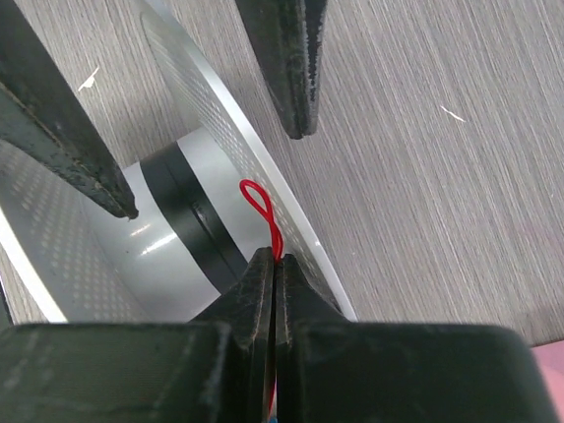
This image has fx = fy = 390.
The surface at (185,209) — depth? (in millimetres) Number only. 155
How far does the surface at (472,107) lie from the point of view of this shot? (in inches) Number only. 12.9
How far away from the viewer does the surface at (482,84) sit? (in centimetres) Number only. 33.0
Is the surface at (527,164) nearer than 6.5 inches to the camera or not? No.
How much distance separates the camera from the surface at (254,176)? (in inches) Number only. 5.0
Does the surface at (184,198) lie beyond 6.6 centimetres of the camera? Yes.
